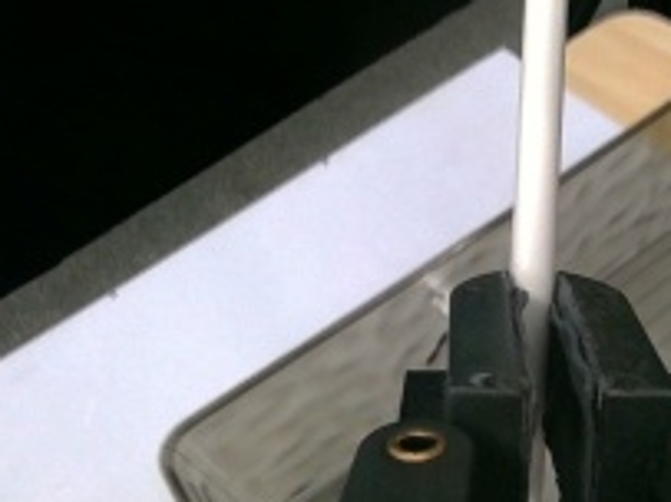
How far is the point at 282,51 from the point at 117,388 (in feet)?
2.728

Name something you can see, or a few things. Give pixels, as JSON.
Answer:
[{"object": "white stick", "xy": [543, 80]}]

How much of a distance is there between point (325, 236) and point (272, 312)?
0.046 meters

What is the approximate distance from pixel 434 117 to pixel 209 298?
149 millimetres

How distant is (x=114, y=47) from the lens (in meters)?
0.971

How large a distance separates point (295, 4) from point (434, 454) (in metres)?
1.063

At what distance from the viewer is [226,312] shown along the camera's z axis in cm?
34.6

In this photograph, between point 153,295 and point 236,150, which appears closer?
point 153,295

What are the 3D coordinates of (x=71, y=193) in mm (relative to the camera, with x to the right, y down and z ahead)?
(-350, -77, 1049)

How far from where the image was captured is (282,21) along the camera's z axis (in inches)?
41.76

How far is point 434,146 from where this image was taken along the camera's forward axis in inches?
14.60

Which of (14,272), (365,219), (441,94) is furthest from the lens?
(14,272)

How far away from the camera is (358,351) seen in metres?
0.238

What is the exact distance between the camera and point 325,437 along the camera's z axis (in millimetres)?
257

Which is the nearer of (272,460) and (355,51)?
(272,460)

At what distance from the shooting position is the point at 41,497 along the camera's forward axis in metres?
0.313

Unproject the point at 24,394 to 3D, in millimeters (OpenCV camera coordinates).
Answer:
(-138, 66, 351)

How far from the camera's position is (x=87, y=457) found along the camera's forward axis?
31.9 cm
